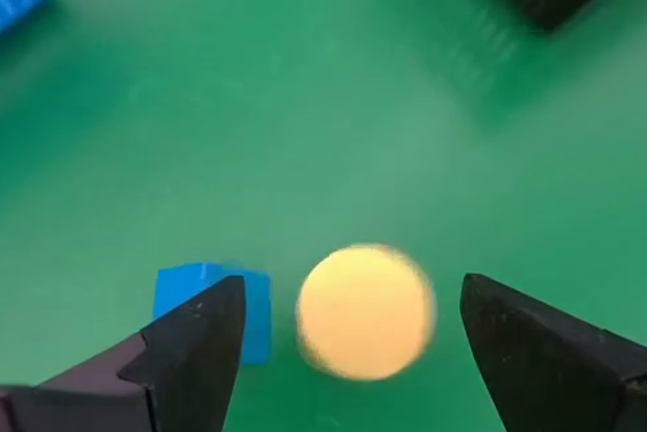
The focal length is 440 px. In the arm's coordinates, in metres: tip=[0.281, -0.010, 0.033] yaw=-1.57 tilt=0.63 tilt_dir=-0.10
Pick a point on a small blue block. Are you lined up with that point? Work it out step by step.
Small blue block: at (256, 319)
Spot straight below the gripper: (333, 311)
Error right in the image ≈ -0.026 m
Error up in the image ≈ -0.003 m
Image right, in the arm's axes = (cos(yaw), sin(yaw)) = (cos(-1.57), sin(-1.57)) = (0.001, -1.000)
Image up, in the arm's axes = (-sin(yaw), cos(yaw)) = (1.000, 0.001)
Move = error right × image right + error up × image up = -0.026 × (0.001, -1.000) + (-0.003) × (1.000, 0.001) = (-0.003, 0.026) m
Target = tip + move = (0.281, -0.010) + (-0.003, 0.026) = (0.278, 0.016) m
Length of the move = √((-0.003)² + 0.026²) = 0.026 m
Lined up (within 0.02 m)? 0.026 ≥ 0.02, so no
